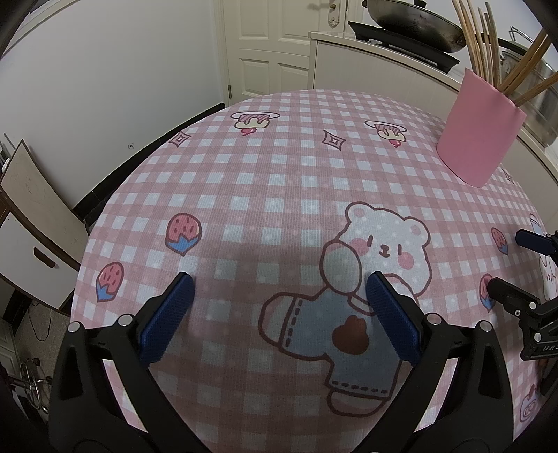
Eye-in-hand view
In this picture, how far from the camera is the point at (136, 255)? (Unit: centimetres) 11.7
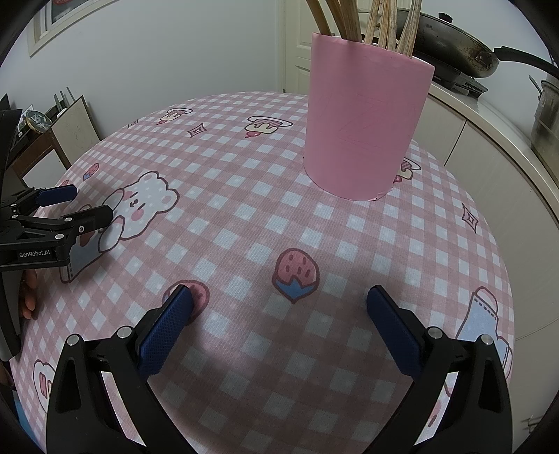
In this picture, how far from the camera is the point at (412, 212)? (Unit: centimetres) 14.5
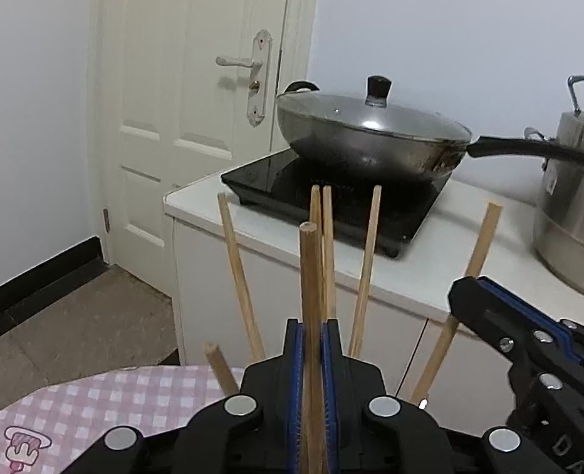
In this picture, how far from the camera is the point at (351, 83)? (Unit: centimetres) 82.4
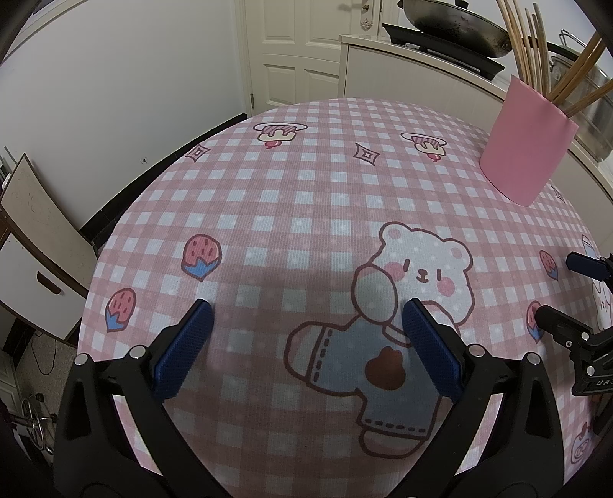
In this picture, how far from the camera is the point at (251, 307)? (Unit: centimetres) 11.2
